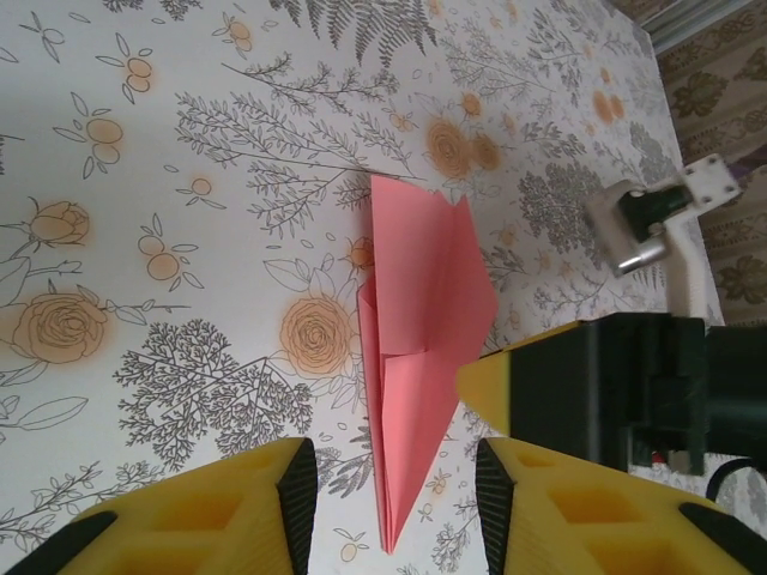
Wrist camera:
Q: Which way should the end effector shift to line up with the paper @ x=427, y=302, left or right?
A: Right
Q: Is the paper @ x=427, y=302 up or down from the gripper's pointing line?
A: Down
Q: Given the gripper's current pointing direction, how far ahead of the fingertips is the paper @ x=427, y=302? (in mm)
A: Roughly 173 millimeters
